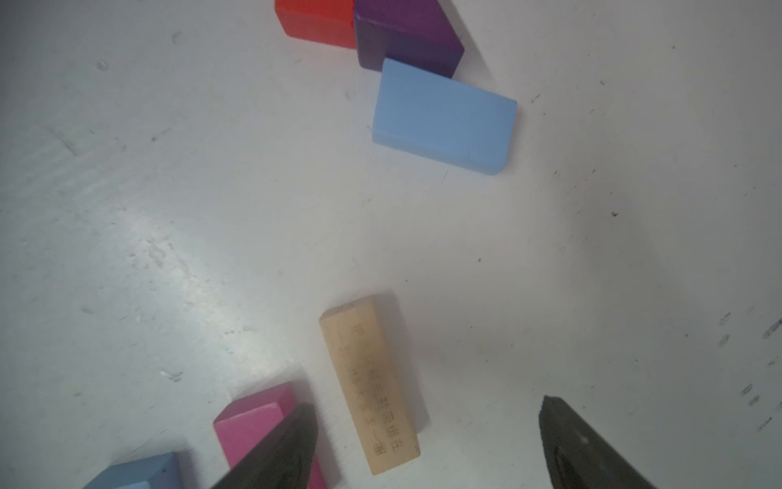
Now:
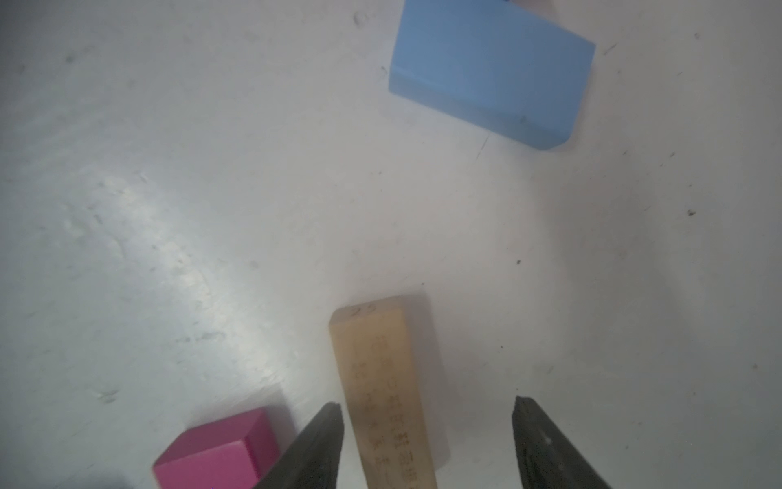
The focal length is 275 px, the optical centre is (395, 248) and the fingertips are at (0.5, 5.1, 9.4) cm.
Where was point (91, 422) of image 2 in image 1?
[164, 397]
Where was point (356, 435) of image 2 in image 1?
[348, 402]
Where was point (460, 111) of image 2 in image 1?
[425, 153]
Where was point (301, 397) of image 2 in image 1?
[317, 372]
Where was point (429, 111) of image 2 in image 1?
[404, 154]
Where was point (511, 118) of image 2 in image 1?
[462, 157]
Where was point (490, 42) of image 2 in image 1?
[441, 107]
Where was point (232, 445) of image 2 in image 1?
[269, 406]
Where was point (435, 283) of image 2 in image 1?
[412, 280]
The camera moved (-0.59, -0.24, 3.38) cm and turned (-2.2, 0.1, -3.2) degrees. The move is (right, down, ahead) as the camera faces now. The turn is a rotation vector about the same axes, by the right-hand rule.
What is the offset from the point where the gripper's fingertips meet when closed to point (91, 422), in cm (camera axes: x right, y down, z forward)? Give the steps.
Same point in image 1: (164, 397)
Lens distortion: small
Without the rotation = (164, 397) rotated by (2.2, -0.1, 3.2) degrees = (160, 371)
Parallax in x = 160 - 91 = 69 px
Pixels from centre = 160 - 395 = -235 px
Depth = (focal length * move right - pixels from centre * move ahead) / parallax = (275 * (-0.59) - (-235) * 3.38) / 69 = (-162.25 - (-794.3)) / 69 = 632.05 / 69 = 9.2 cm
Right of the camera ~ -10.2 cm
Down from the camera ~ 5.4 cm
Offset = (right, down, depth) - fingertips = (-10.2, 5.4, 9.2) - (0.5, 5.1, 9.4) = (-10.7, 0.3, -0.2) cm
Between the fingers? no
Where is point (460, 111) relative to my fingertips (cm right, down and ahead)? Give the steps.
Same point in image 1: (425, 153)
Lens distortion: small
Without the rotation = (425, 153) rotated by (2.2, -0.1, 3.2) degrees = (431, 143)
Parallax in y = 143 - 111 = 32 px
Pixels from centre = 143 - 248 = -105 px
Depth = (focal length * move down - pixels from centre * move ahead) / parallax = (275 * (-0.24) - (-105) * 3.38) / 32 = (-66 - (-354.9)) / 32 = 288.9 / 32 = 9.0 cm
Right of the camera ~ 2.1 cm
Down from the camera ~ -4.2 cm
Offset = (right, down, depth) - fingertips = (2.1, -4.2, 9.0) - (0.5, 5.1, 9.4) = (1.6, -9.3, -0.4) cm
Between the fingers? no
